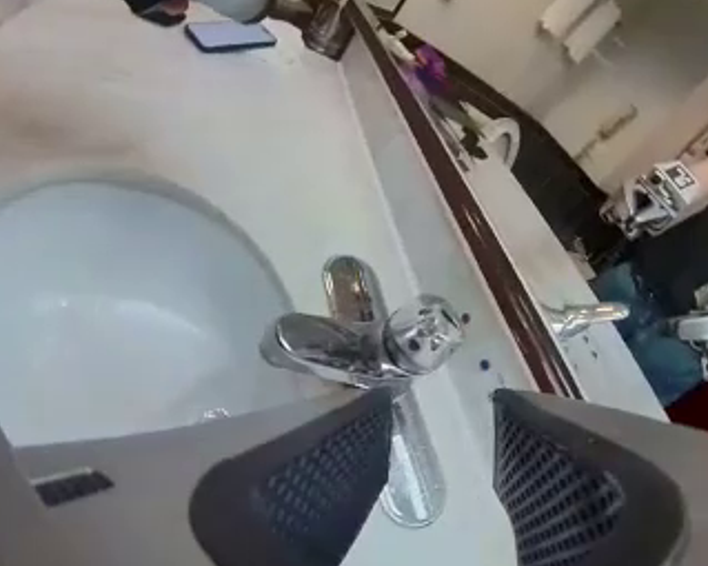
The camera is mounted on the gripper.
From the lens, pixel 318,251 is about 37.7 cm away.
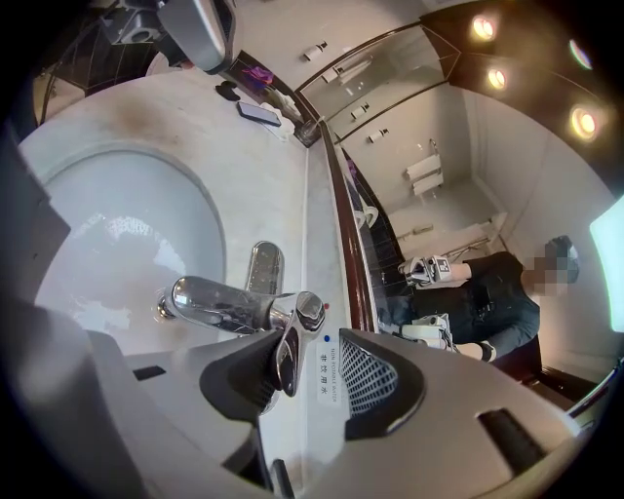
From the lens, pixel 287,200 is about 36.3 cm away.
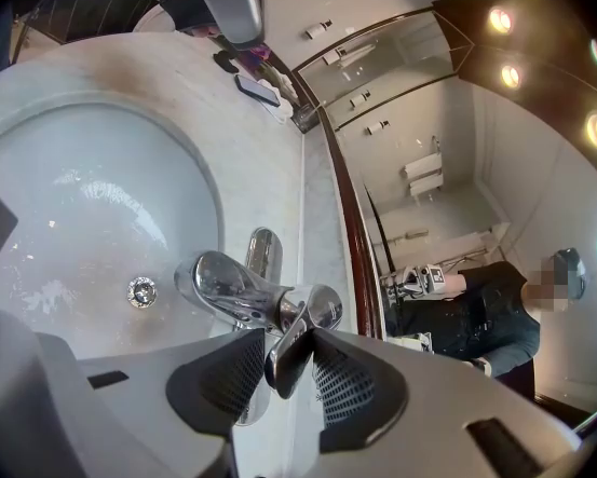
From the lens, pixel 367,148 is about 118.5 cm away.
